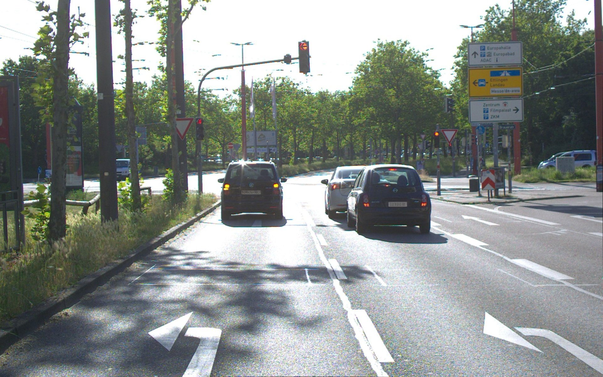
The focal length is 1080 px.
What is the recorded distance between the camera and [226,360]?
853 centimetres

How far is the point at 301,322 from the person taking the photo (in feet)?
35.2

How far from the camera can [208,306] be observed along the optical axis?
38.8ft

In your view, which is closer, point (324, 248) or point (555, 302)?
point (555, 302)

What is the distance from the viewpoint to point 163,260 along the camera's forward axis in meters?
17.4

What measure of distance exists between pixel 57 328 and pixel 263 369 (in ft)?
9.07

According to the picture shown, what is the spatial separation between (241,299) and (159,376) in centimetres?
459

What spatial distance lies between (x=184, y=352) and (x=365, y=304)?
3454 millimetres

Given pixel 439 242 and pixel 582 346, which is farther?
pixel 439 242

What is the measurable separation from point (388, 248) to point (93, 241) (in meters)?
6.24

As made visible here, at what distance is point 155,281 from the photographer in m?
14.2

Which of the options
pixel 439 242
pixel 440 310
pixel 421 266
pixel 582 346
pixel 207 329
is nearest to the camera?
pixel 582 346

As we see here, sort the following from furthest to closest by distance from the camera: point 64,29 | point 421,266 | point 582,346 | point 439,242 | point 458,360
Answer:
1. point 439,242
2. point 421,266
3. point 64,29
4. point 582,346
5. point 458,360

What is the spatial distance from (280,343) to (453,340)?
1.57 meters

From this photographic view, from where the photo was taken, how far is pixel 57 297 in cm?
1123

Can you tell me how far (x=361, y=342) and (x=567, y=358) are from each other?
1762 mm

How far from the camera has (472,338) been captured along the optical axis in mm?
9869

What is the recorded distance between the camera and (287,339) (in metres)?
9.62

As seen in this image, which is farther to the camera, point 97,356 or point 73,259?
point 73,259

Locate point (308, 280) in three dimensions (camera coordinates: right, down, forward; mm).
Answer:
(123, 1278, 14503)

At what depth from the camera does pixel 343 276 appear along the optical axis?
49.0ft

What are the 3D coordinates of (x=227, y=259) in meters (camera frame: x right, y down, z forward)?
(-1.18, 1.20, 17.51)

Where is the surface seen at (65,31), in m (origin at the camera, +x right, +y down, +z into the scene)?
(-3.23, -2.11, 14.86)
